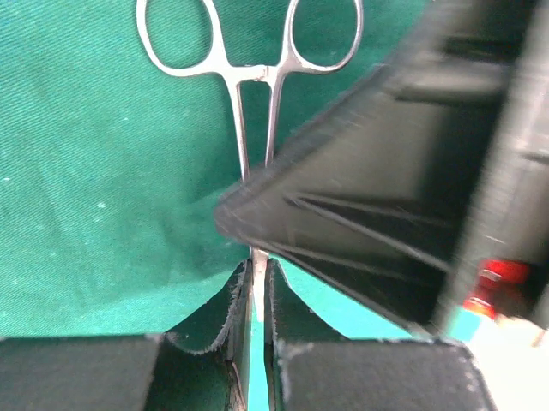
Input: distance camera the spot at pixel column 359, row 334
Tell me briefly.
Output: The spot at pixel column 359, row 334 has a depth from the camera of 237 mm.
Input: distance camera the spot at pixel column 364, row 295
Tell me briefly.
Output: The spot at pixel column 364, row 295 has a depth from the camera of 95 mm.
Input: distance camera the spot at pixel column 139, row 270
Tell me briefly.
Output: The spot at pixel column 139, row 270 has a depth from the camera of 139 mm.
Input: distance camera the spot at pixel column 115, row 151
Tell me briefly.
Output: The spot at pixel column 115, row 151 has a depth from the camera of 113 mm.
